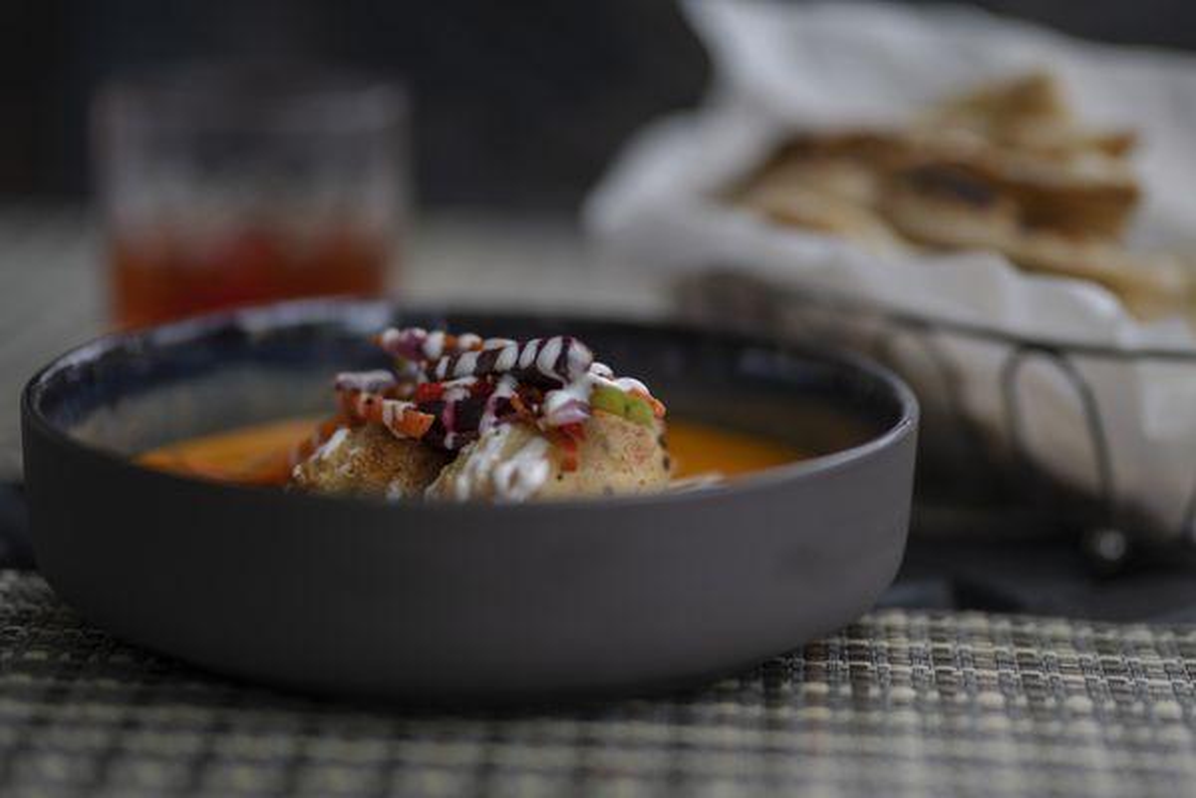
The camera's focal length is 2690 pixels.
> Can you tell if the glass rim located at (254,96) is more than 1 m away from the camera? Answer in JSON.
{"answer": false}
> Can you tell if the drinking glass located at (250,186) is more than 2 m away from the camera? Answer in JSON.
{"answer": false}
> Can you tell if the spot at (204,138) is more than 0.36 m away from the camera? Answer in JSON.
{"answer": true}
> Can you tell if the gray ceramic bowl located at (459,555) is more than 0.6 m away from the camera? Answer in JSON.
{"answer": false}
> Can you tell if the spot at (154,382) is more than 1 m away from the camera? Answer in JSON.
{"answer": false}
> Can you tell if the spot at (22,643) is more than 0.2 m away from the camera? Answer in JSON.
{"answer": true}
